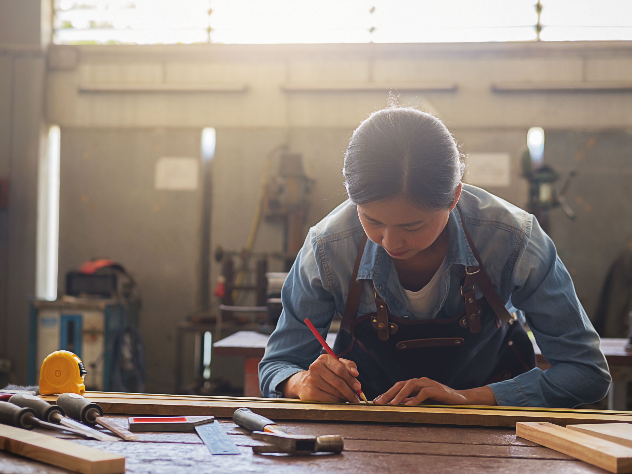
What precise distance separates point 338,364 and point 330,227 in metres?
0.39

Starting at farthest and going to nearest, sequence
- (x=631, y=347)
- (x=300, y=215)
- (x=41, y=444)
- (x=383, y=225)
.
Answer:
(x=300, y=215) → (x=631, y=347) → (x=383, y=225) → (x=41, y=444)

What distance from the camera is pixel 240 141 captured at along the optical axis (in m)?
4.66

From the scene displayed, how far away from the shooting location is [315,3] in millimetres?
4672

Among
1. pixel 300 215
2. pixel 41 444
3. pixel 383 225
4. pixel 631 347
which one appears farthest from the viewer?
pixel 300 215

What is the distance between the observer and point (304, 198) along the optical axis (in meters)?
4.30

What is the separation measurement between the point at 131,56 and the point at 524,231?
4306 millimetres

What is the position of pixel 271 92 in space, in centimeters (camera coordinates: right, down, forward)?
(-38, -125, 467)

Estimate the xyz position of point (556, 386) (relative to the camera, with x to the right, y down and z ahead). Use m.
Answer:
(0.56, 0.35, 1.26)

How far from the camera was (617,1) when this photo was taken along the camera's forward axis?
4476mm

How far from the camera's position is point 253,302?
4.65 meters

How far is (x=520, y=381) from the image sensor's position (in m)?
1.28

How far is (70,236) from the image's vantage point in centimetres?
476

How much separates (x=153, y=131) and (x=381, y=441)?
4266mm

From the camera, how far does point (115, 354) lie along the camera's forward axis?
13.8ft

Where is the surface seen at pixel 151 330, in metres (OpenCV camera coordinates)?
(-1.42, 0.80, 4.66)

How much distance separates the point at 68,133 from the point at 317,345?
4.15 metres

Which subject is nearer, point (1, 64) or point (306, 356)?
point (306, 356)

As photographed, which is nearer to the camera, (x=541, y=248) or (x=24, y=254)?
(x=541, y=248)

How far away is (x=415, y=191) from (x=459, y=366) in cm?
59

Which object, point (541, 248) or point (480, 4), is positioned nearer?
point (541, 248)

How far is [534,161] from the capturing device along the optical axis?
455 centimetres

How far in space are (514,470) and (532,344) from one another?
88cm
